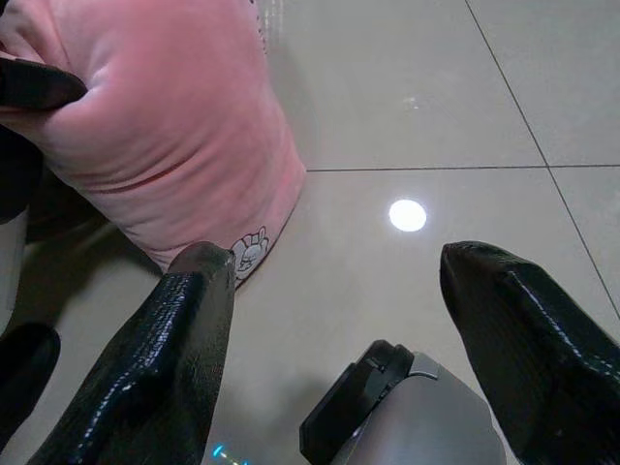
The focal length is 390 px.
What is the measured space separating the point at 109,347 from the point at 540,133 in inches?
29.62

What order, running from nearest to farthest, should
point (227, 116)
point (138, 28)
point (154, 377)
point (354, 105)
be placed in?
point (154, 377) < point (138, 28) < point (227, 116) < point (354, 105)

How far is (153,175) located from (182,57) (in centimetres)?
9.5

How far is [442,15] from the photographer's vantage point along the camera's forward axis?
80.3 centimetres

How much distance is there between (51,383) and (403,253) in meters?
0.49

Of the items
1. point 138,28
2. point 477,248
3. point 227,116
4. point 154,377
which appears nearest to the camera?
point 154,377

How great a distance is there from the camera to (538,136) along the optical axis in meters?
0.66

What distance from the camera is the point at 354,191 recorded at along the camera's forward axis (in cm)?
58.3

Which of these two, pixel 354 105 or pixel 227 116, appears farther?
pixel 354 105

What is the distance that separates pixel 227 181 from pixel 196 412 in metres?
0.32

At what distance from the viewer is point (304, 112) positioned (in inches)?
24.99

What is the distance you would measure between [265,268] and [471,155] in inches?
14.73

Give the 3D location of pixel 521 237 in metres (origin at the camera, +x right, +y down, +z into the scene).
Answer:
(0.301, 0.012, 0.556)

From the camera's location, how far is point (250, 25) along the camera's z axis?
34.0 centimetres

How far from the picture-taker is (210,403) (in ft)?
0.26

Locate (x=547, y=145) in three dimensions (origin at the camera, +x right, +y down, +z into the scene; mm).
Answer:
(393, -138, 646)

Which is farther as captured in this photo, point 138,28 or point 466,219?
point 466,219

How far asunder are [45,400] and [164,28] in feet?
1.58

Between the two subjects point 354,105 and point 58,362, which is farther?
point 354,105

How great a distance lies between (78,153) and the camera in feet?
0.91

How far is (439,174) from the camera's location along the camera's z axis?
60.5cm

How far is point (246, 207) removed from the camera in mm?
425

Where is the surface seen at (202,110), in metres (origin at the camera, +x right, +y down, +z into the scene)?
(-0.086, -0.095, 0.315)
